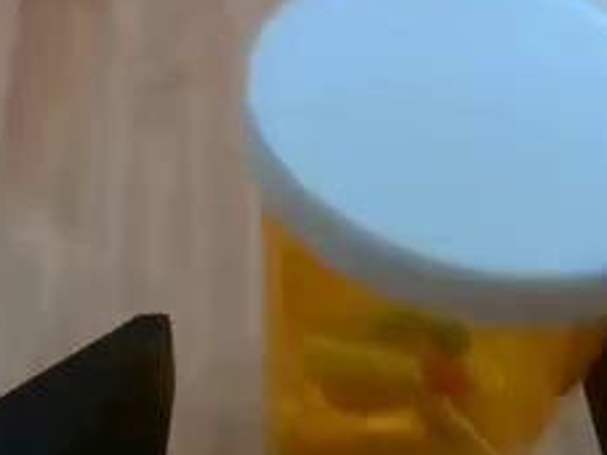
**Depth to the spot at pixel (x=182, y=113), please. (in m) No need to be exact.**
Somewhere near 0.17 m.

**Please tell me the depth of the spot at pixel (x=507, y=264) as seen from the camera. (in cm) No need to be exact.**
Looks like 6 cm.

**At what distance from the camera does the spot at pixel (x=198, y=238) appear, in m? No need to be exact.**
0.15 m or so.

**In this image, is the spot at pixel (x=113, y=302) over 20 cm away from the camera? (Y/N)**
N.

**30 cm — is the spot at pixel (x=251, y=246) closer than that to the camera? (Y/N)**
Y.

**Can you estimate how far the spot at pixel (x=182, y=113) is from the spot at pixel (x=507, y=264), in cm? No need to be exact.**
Just about 12 cm.

